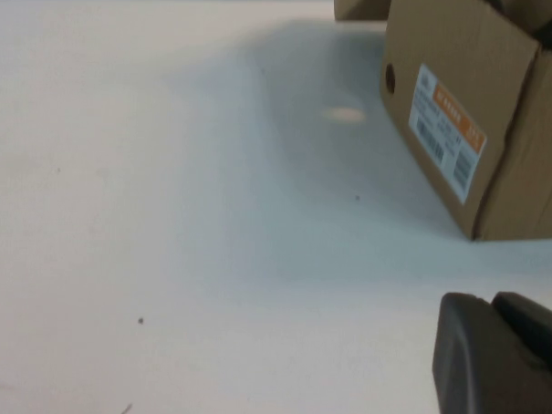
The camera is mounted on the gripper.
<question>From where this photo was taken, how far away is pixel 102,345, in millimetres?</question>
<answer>About 265 mm</answer>
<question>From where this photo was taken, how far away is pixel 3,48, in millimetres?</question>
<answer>About 548 mm</answer>
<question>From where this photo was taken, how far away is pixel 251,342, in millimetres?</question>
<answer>About 271 mm</answer>
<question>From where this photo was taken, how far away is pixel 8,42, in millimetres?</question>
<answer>About 563 mm</answer>
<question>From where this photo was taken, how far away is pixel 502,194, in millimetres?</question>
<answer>About 320 mm</answer>
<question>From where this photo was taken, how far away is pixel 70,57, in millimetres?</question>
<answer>About 540 mm</answer>
